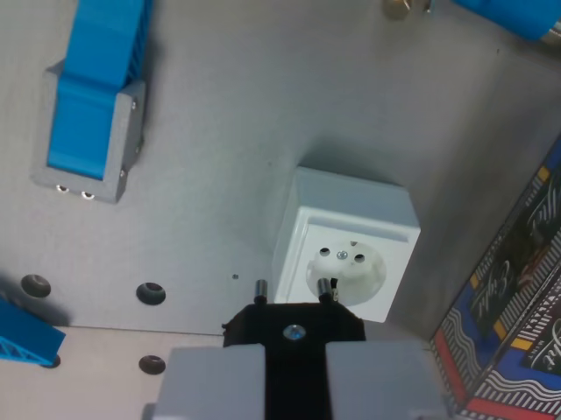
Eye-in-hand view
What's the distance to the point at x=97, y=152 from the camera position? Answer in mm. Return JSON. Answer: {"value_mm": 242}
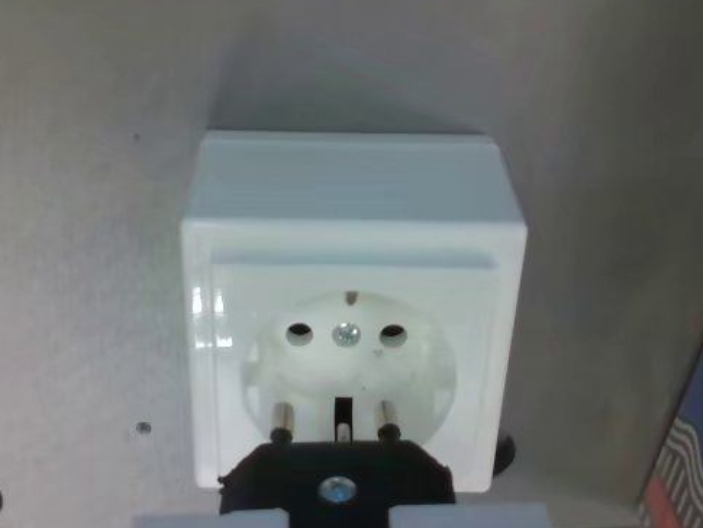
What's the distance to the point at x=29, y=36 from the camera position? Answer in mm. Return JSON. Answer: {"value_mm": 179}
